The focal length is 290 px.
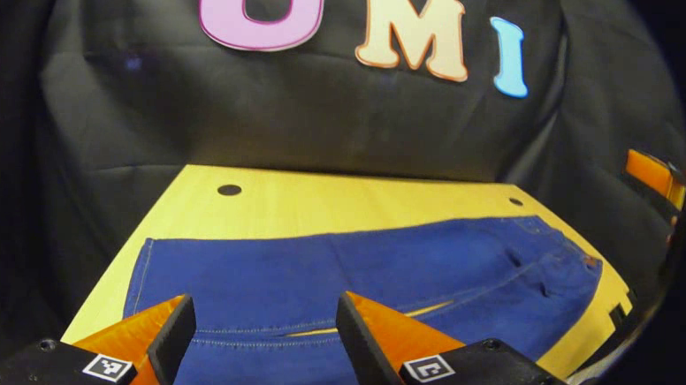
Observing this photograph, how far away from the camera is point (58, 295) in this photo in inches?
16.96

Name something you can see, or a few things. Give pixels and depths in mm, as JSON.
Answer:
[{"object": "dark blue denim jeans", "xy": [358, 283], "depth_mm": 342}]

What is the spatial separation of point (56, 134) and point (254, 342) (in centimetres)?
70.8

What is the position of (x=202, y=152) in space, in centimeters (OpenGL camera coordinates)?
(-31.0, 10.3, -56.9)

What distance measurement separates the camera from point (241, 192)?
52.6 centimetres

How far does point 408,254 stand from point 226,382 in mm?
317

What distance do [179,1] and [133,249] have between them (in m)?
0.579

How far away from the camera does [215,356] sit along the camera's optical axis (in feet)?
0.633

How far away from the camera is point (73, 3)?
0.903 ft

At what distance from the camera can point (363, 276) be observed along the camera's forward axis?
1.161 feet

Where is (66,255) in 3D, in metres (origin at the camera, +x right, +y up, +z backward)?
(-0.732, -0.219, -0.476)

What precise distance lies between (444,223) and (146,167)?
66.6 centimetres

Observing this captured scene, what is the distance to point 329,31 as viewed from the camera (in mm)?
525

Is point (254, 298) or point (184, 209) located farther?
point (184, 209)

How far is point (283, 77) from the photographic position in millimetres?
543

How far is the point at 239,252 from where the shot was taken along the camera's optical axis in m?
0.348

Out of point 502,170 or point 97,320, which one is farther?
point 502,170
